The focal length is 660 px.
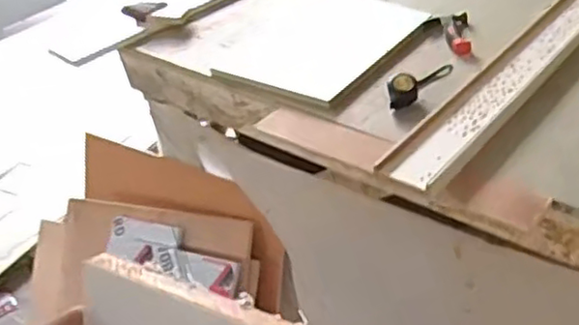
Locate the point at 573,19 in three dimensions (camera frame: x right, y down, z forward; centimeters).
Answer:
(60.7, -30.9, 134.2)

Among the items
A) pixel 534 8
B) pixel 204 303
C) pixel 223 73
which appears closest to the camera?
pixel 204 303

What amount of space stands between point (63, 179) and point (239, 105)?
1.174 metres

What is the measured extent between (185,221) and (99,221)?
22.6cm

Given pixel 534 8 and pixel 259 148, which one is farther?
pixel 534 8

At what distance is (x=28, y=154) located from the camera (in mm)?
2458

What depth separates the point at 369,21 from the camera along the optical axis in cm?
150.0

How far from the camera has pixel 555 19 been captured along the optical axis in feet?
4.442

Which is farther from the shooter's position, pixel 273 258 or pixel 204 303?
pixel 273 258

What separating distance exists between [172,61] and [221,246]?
17.28 inches

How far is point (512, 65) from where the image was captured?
4.083 ft

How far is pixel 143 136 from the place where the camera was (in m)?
2.595

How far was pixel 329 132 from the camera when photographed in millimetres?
1214

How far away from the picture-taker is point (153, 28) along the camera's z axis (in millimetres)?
1585

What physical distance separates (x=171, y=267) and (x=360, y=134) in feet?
2.043

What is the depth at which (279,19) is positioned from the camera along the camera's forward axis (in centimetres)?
156.0

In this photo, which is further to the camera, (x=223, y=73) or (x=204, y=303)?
(x=223, y=73)

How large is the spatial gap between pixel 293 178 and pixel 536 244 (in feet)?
1.761

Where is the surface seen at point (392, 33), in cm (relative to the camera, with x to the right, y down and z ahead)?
(23.2, -28.4, 145.4)

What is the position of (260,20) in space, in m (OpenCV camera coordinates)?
(-0.054, -0.320, 1.566)

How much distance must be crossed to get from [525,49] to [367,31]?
1.184ft

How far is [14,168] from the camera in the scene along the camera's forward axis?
7.902ft

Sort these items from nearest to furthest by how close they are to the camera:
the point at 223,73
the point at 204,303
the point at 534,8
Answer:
the point at 204,303, the point at 223,73, the point at 534,8
